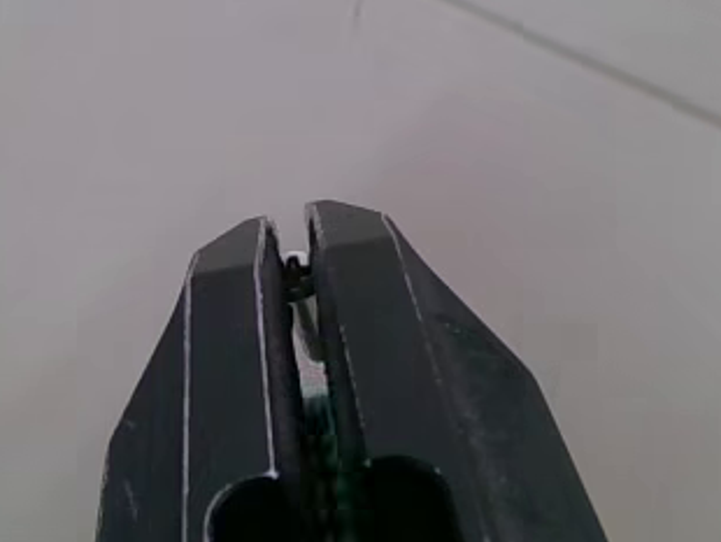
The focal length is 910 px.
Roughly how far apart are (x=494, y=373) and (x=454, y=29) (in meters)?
0.121

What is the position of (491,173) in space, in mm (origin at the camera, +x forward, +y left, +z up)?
(158, -22, 17)

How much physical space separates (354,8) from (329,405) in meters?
0.125

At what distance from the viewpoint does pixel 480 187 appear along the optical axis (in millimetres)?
156

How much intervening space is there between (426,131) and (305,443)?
0.101 meters

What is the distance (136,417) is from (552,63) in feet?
0.423

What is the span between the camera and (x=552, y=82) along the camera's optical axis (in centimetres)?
17.2

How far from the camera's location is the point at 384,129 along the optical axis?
0.162m

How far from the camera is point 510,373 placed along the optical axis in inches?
2.84

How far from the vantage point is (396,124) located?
0.163 metres

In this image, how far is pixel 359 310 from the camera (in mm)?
73

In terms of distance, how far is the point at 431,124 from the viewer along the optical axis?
164 mm

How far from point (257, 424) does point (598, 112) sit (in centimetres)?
12.0

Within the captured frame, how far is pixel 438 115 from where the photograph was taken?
6.49 inches

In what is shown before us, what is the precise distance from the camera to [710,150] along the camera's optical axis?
6.49 inches

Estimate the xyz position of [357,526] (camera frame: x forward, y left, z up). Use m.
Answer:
(0.065, 0.000, -0.018)

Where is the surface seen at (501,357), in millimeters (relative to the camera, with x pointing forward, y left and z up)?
(73, -11, -7)

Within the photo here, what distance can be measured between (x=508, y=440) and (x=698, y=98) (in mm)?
126
